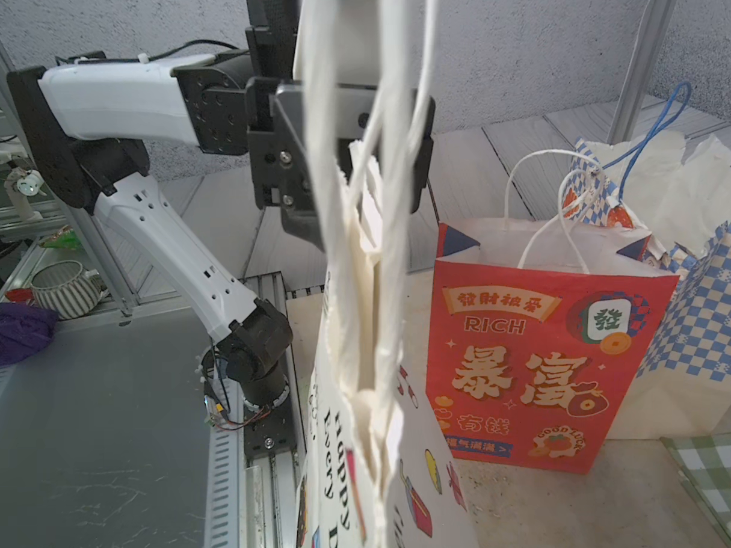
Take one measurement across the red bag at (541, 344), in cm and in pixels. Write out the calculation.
Physical span ≈ 20.2 cm
Opposite edges: (430, 335), (643, 354)
Apparent span = √((643 − 430)² + (354 − 335)²) = 214 px
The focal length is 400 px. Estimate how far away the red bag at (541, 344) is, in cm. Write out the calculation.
Depth = focal length × physical span / apparent span = 400 × 20.2 / 214 = 37.8 cm
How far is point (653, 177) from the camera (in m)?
0.560
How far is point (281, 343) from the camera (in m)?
0.528
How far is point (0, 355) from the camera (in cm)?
66.1
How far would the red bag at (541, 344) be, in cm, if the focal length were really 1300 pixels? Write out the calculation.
Depth = focal length × physical span / apparent span = 1300 × 20.2 / 214 = 122.7 cm
